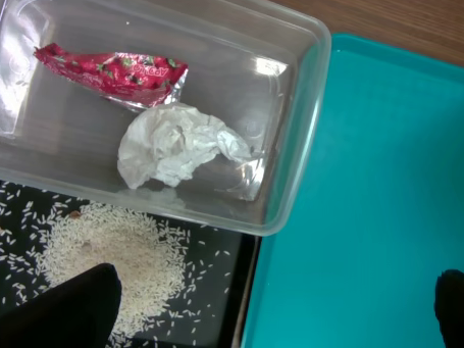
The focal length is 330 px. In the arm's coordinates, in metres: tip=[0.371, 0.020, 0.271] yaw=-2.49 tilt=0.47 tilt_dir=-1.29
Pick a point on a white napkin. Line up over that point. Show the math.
White napkin: pixel (174, 139)
Spot straight below the gripper: (233, 191)
Offset right in the image ≈ -0.059 m
Offset up in the image ≈ 0.054 m
Image right, in the arm's axes = (cos(yaw), sin(yaw)) = (cos(-2.49), sin(-2.49)) = (-0.795, -0.606)
Image up, in the arm's axes = (-sin(yaw), cos(yaw)) = (0.606, -0.795)
Move = offset right × image right + offset up × image up = -0.059 × (-0.795, -0.606) + 0.054 × (0.606, -0.795) = (0.080, -0.007) m
Goal = tip + move = (0.371, 0.020) + (0.080, -0.007) = (0.451, 0.013) m
Length of the move = √(0.080² + (-0.007)²) = 0.080 m
Already lined up (within 0.02 m)? 0.080 ≥ 0.02, so no
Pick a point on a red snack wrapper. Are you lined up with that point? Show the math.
Red snack wrapper: pixel (139, 81)
Spot straight below the gripper: (233, 191)
Offset right in the image ≈ -0.095 m
Offset up in the image ≈ 0.111 m
Image right, in the arm's axes = (cos(yaw), sin(yaw)) = (cos(-2.49), sin(-2.49)) = (-0.795, -0.606)
Image up, in the arm's axes = (-sin(yaw), cos(yaw)) = (0.606, -0.795)
Move = offset right × image right + offset up × image up = -0.095 × (-0.795, -0.606) + 0.111 × (0.606, -0.795) = (0.143, -0.031) m
Goal = tip + move = (0.371, 0.020) + (0.143, -0.031) = (0.514, -0.011) m
Length of the move = √(0.143² + (-0.031)²) = 0.146 m
Lined up (within 0.02 m)? 0.146 ≥ 0.02, so no
